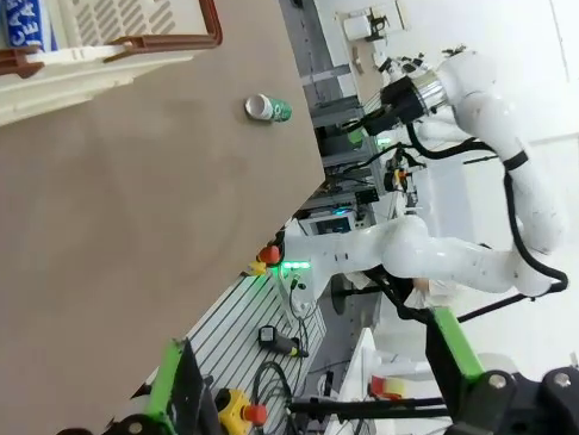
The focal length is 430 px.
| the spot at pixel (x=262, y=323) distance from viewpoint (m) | 1.066 |
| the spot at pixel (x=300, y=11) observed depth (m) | 4.492 |
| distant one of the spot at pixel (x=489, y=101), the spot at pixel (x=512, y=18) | spot at pixel (x=512, y=18) |
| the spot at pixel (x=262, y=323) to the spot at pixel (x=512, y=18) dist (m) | 4.269 |
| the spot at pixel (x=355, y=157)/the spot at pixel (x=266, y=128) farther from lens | spot at pixel (x=355, y=157) |
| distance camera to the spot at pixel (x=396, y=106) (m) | 0.804 |
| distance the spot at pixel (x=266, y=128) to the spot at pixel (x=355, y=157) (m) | 2.123 |
